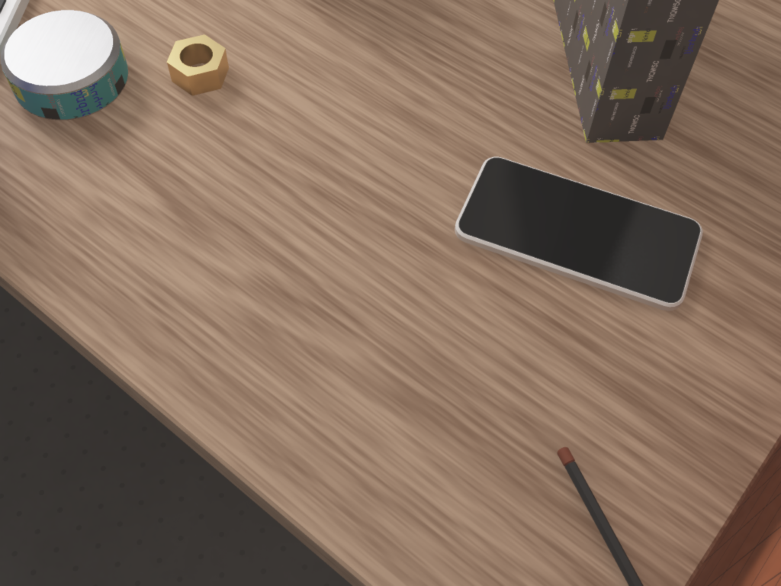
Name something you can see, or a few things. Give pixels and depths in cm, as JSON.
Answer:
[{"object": "can", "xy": [65, 65], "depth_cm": 65.3}, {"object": "phone", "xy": [581, 233], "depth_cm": 61.5}]

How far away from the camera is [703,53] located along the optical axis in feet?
2.357

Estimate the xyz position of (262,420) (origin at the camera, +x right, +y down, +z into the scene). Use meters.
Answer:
(-0.077, 0.076, 0.549)

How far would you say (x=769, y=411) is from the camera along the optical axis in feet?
1.828

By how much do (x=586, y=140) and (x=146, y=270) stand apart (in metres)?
0.324

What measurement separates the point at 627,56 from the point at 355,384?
0.906ft

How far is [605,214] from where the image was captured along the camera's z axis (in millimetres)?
623

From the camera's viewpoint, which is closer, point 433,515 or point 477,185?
point 433,515

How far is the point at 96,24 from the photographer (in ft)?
2.214

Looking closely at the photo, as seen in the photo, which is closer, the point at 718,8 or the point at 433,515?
the point at 433,515

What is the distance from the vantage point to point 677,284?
23.41 inches

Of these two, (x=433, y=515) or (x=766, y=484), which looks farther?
(x=766, y=484)

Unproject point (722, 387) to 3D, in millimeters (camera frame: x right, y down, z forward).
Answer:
(205, 58, 565)

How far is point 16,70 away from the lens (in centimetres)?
64.9

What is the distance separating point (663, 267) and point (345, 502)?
25.9 centimetres

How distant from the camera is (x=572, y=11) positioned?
2.257 feet

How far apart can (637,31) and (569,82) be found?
123 millimetres

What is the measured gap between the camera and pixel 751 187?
648mm
